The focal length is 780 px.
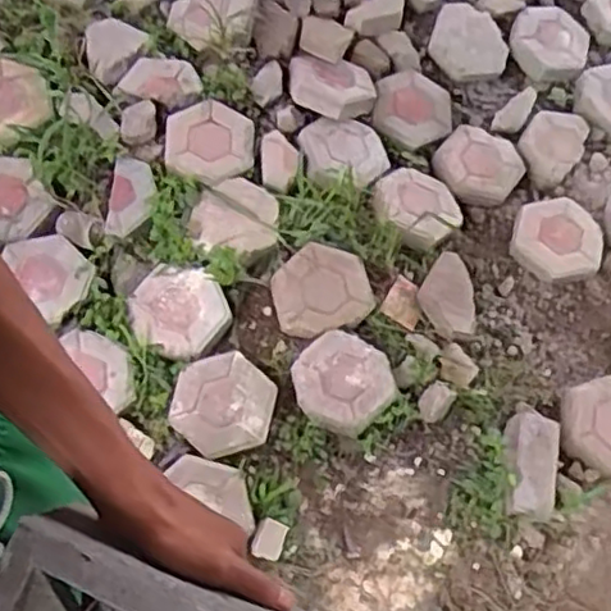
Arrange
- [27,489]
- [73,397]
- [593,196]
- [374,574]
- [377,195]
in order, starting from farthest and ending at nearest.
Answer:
[593,196] > [377,195] > [374,574] > [27,489] > [73,397]

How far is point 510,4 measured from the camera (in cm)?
195.5

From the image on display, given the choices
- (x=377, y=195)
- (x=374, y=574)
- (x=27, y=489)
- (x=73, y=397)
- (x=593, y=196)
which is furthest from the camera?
(x=593, y=196)

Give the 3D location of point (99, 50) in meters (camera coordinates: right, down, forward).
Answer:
(-0.452, -0.559, 1.702)

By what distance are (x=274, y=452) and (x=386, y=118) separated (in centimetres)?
81.3

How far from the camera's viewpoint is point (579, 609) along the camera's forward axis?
150.6cm

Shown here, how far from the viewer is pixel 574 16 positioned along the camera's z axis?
194.5cm

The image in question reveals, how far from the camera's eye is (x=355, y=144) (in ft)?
5.699

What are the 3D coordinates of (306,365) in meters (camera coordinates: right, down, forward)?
(0.002, 0.120, 1.537)

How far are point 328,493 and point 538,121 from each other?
1.033m

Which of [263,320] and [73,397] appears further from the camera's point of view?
[263,320]

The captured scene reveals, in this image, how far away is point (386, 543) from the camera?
4.879ft

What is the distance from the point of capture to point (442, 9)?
1921 millimetres

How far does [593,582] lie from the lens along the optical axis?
1.528 metres

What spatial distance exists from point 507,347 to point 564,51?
770 mm

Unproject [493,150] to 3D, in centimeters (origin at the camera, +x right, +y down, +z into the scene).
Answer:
(43.5, -35.8, 181.6)

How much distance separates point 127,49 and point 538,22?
3.290 ft

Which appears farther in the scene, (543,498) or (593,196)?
(593,196)

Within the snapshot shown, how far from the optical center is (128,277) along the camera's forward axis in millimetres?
1577

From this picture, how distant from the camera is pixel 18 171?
158.3 cm

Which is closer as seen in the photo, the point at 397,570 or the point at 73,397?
the point at 73,397

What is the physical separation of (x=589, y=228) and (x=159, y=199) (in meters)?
0.949

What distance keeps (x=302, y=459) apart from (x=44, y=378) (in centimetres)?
106.2
